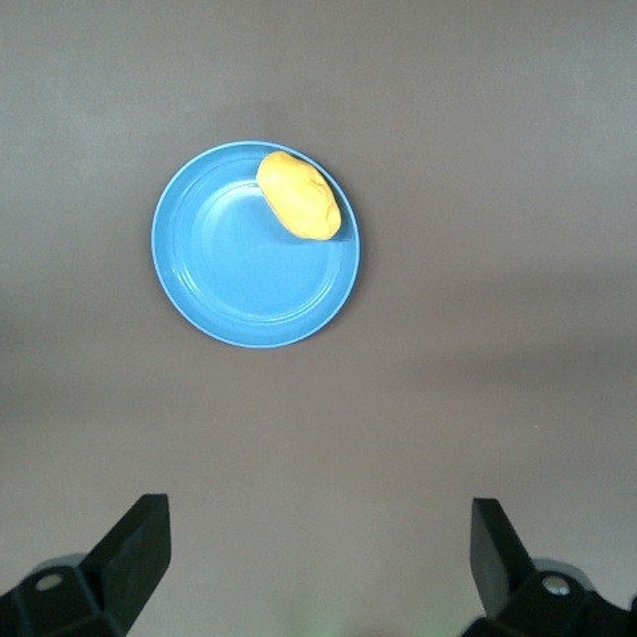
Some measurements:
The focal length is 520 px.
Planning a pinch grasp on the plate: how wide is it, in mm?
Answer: 200
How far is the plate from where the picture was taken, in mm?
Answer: 514
